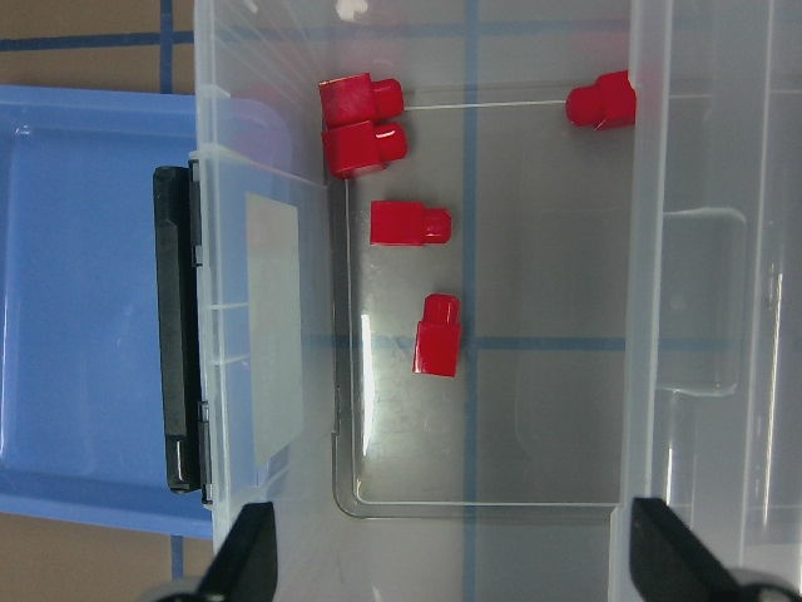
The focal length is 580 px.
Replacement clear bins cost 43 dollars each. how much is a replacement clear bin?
A replacement clear bin costs 43 dollars.
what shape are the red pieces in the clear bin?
Each one is a boxy block with a narrower rounded nub at one end.
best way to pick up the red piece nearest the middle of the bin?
Grip its wider body across the sides.
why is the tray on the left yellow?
It's not yellow, it's blue.
For a two-finger grasp, how wide is the blocks at x=411, y=223? Roughly is fine.
About 3 cm
Guess the length of the blocks at x=411, y=223. Roughly is fine.
About 6 cm
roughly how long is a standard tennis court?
About 24 metres.
